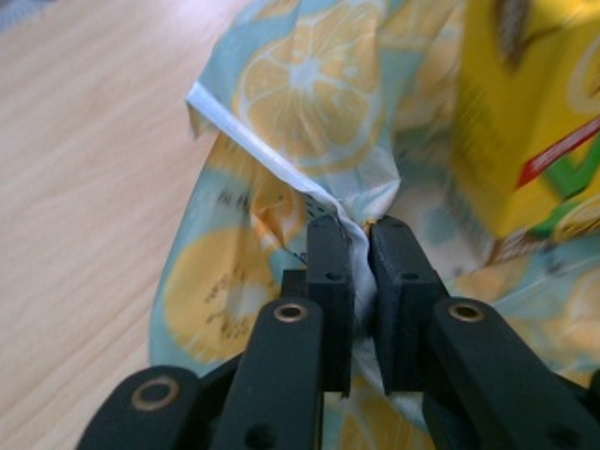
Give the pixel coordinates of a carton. column 591, row 104
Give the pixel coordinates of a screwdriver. not found
